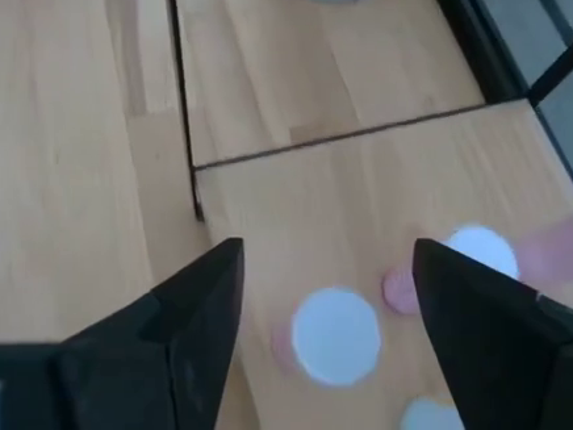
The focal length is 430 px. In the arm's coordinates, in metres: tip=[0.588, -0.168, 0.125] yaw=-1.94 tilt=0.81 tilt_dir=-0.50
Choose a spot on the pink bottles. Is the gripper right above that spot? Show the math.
Pink bottles: at (333, 333)
Spot straight below the gripper: (284, 312)
Gap right in the picture ≈ 0.005 m
Gap up in the picture ≈ -0.016 m
Picture right, in the arm's axes = (cos(yaw), sin(yaw)) = (cos(-1.94), sin(-1.94)) = (-0.361, -0.933)
Picture up, in the arm's axes = (-sin(yaw), cos(yaw)) = (0.933, -0.361)
Move = gap right × picture right + gap up × picture up = 0.005 × (-0.361, -0.933) + (-0.016) × (0.933, -0.361) = (-0.017, 0.001) m
Goal = tip + move = (0.588, -0.168) + (-0.017, 0.001) = (0.571, -0.167) m
Length of the move = √((-0.017)² + 0.001²) = 0.017 m
Lined up (within 0.02 m)? 0.017 < 0.02, so yes
